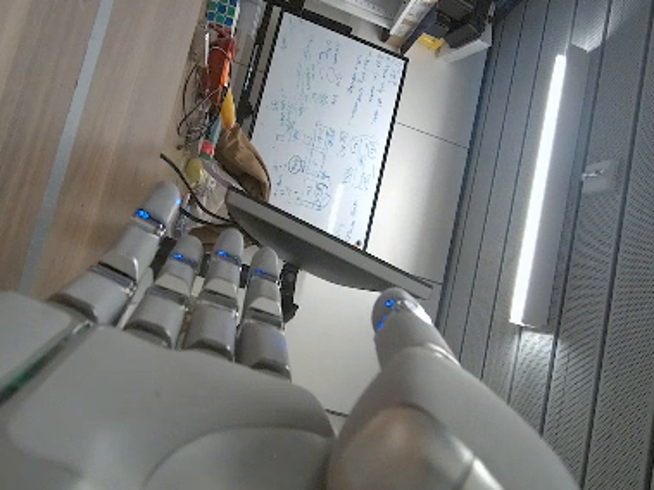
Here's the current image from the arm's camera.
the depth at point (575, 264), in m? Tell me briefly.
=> The range from the camera to point (575, 264) is 1.99m.
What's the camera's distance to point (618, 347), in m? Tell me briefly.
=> The camera is separated from point (618, 347) by 1.69m.
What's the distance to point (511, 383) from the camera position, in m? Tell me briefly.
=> The image puts point (511, 383) at a depth of 2.09m.
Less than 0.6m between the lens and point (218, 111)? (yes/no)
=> no
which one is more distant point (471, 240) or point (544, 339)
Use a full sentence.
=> Between point (471, 240) and point (544, 339), the greater distance from the camera belongs to point (471, 240).
